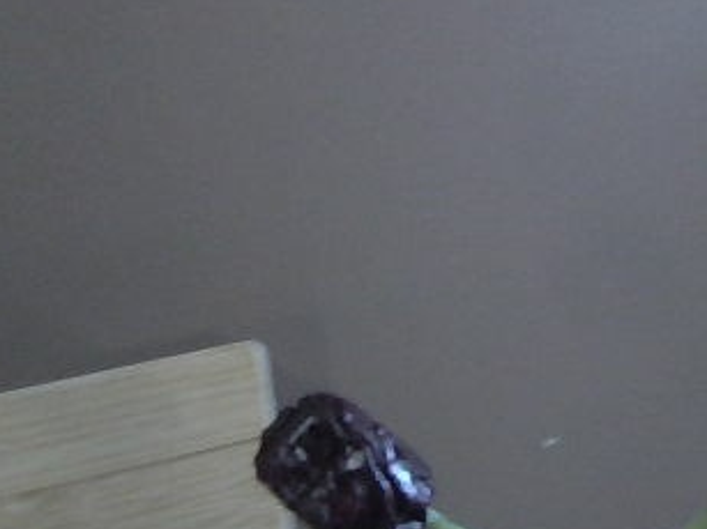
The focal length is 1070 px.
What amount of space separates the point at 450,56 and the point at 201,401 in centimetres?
10.6

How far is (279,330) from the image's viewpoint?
0.827ft

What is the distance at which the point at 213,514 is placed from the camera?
0.23 metres

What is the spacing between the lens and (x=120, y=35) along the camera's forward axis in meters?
0.26

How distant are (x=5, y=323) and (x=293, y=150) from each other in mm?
75

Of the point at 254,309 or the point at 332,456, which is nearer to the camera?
the point at 332,456

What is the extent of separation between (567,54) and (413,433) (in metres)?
0.11

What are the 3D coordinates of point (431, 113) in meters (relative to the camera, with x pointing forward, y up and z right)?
(0.268, 0.038, 0.020)

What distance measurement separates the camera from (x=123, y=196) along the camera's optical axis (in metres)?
0.26

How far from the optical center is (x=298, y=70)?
0.27 m

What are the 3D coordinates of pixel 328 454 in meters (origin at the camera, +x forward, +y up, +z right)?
(0.165, -0.029, -0.004)

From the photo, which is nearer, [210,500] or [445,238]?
[210,500]

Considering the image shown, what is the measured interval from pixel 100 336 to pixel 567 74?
13.2 centimetres

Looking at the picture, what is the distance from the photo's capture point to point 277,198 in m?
0.26

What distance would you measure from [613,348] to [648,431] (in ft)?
0.07

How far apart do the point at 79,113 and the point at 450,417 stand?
4.41 inches

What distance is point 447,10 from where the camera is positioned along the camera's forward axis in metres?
0.28

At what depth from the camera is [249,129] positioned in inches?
10.34

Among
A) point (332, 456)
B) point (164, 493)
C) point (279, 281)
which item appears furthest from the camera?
point (279, 281)

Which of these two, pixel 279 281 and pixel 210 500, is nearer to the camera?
pixel 210 500

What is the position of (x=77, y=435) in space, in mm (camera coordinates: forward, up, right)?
(235, -36, -57)

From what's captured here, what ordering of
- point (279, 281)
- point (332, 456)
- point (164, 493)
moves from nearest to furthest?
1. point (332, 456)
2. point (164, 493)
3. point (279, 281)

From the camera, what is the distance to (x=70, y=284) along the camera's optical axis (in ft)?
0.82
